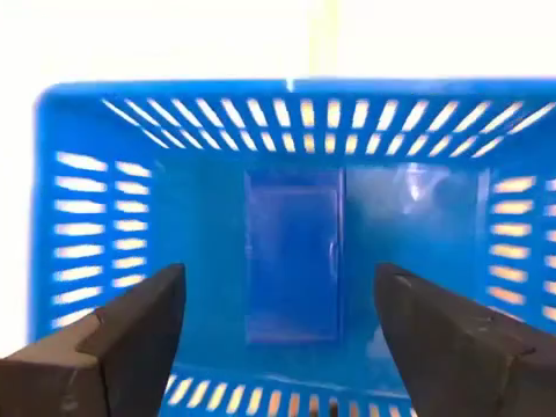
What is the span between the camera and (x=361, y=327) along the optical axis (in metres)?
0.149

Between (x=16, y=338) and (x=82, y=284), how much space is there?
0.289 feet

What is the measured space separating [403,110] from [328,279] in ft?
0.210

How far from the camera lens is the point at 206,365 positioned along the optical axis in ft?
0.512

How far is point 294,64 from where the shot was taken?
15.5cm

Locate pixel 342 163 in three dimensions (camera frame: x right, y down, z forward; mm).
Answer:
(25, -17, 150)

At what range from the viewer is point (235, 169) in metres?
0.154

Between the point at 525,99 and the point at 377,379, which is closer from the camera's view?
the point at 525,99

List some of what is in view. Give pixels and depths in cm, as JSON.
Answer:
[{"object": "blue tray", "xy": [72, 232], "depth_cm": 11.6}]

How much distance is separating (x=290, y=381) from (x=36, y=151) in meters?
0.125

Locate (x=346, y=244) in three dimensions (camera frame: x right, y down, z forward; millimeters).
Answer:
(26, 14, 149)

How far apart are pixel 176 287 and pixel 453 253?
10.5cm

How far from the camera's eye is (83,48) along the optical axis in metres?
0.165

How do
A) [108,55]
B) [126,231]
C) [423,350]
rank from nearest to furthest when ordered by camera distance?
[423,350], [126,231], [108,55]

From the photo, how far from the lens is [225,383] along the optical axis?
15.0 centimetres

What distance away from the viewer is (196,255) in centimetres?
15.6

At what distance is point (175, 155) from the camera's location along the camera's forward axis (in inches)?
6.04

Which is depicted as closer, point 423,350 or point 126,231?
point 423,350
